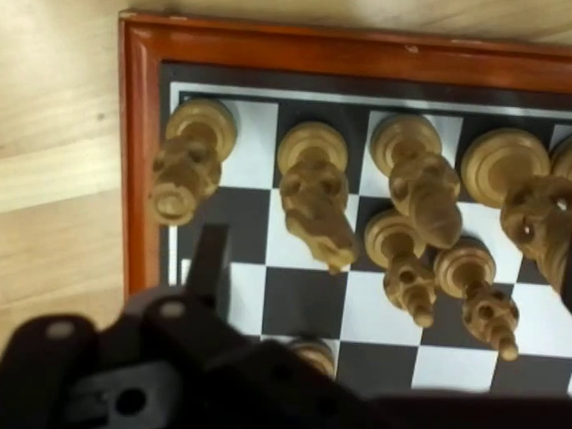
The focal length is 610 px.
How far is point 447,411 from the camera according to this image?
93mm

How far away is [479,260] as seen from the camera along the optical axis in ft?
0.900

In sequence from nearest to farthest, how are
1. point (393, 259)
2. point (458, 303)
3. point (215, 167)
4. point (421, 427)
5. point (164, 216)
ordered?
point (421, 427), point (164, 216), point (215, 167), point (393, 259), point (458, 303)

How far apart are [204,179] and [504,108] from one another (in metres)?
0.133

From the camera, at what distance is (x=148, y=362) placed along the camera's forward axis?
0.111 m

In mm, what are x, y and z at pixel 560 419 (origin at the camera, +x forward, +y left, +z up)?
(92, -40, -30)

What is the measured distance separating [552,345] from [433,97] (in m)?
0.143

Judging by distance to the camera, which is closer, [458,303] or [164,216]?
[164,216]

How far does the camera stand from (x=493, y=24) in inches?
10.31

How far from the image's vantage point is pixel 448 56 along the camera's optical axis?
0.255 m

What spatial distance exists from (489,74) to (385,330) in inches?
5.19

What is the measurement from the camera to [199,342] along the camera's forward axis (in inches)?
4.14

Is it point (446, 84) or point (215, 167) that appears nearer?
point (215, 167)

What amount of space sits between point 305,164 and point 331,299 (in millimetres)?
99

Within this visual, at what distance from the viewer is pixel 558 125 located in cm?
25.9

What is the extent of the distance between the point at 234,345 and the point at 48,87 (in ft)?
0.715

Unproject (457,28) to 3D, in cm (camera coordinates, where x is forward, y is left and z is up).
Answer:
(26.3, -7.5, 8.1)

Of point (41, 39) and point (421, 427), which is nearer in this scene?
point (421, 427)

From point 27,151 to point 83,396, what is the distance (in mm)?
216

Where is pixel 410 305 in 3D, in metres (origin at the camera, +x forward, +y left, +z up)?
(0.230, -0.046, -0.034)

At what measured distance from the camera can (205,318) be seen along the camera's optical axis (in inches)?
4.44

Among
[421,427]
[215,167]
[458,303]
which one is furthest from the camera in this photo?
[458,303]

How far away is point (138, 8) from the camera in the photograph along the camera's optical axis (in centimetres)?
26.2
